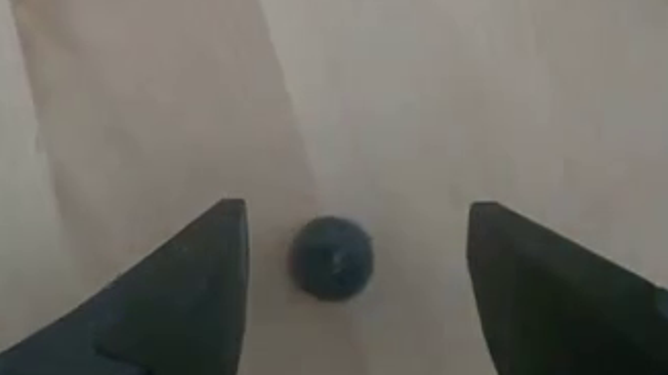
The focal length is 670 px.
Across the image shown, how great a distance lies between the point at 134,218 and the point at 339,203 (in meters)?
0.039

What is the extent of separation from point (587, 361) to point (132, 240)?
0.262 feet

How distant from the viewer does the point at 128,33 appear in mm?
125

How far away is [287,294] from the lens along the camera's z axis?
128 millimetres

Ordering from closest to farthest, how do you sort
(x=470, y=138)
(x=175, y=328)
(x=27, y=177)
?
(x=175, y=328) → (x=27, y=177) → (x=470, y=138)

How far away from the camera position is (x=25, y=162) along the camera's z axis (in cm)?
11.9

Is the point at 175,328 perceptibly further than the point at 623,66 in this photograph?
No

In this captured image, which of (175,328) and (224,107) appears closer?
(175,328)

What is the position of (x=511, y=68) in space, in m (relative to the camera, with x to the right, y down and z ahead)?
(0.037, -0.025, 0.143)

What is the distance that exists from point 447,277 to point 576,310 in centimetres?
5.7

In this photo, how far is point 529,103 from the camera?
143 mm

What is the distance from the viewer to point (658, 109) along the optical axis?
5.87 inches

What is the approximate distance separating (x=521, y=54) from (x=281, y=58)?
5.2cm

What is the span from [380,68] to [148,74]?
47 millimetres

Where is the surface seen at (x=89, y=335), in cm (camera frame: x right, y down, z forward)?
(-2.3, 1.4, 6.2)

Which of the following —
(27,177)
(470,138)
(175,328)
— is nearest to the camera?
(175,328)

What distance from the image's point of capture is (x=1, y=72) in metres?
0.119

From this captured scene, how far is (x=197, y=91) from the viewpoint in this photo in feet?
0.419

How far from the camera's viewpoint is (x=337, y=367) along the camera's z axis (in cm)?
12.9

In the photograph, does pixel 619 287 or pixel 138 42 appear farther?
pixel 138 42

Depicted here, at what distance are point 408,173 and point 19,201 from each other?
0.075 m

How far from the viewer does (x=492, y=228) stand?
0.324 feet

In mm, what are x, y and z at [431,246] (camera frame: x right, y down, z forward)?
(19, 11, 135)
